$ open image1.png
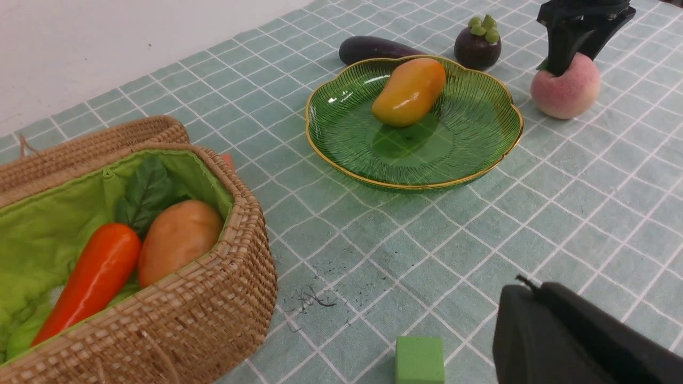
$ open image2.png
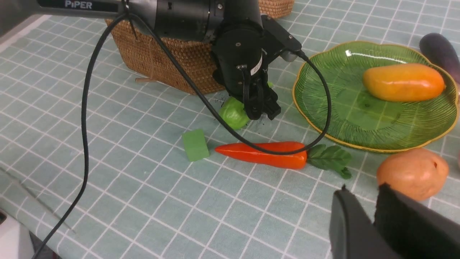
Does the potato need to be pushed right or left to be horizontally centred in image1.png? Right.
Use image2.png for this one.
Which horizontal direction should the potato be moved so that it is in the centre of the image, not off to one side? Left.
